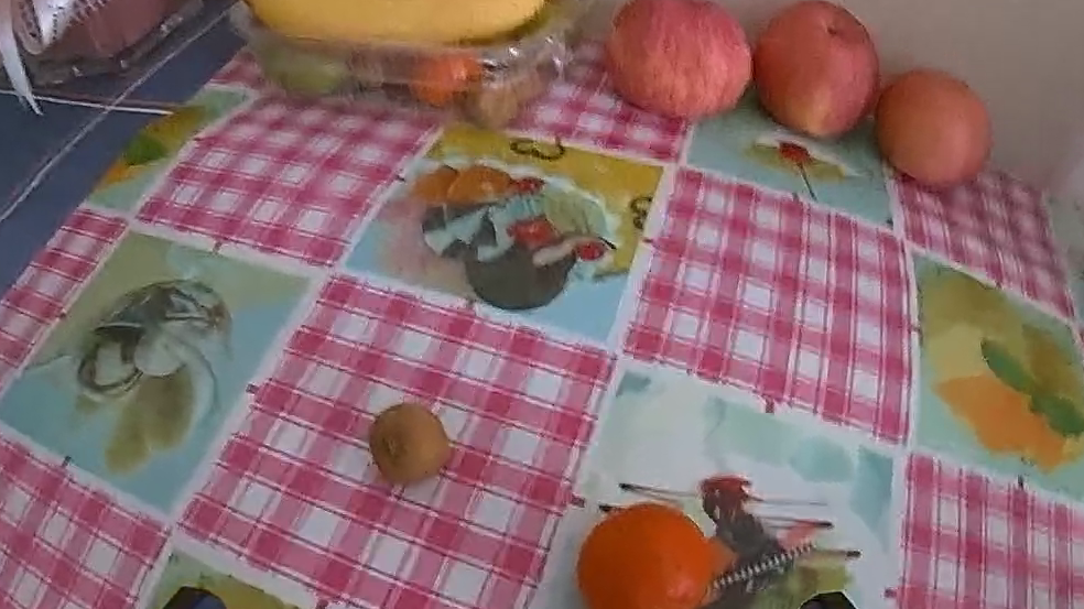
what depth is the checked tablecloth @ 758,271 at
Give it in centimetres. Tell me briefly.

The camera sees the checked tablecloth @ 758,271 at a depth of 27.5 cm.

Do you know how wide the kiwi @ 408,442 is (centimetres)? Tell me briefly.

The true width of the kiwi @ 408,442 is 2.6 cm.

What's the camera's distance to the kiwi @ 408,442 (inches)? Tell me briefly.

The kiwi @ 408,442 lies at roughly 8.3 in from the camera.

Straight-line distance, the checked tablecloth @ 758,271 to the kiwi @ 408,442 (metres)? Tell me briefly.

Measured in 3D, the distance from the checked tablecloth @ 758,271 to the kiwi @ 408,442 is 0.169 m.

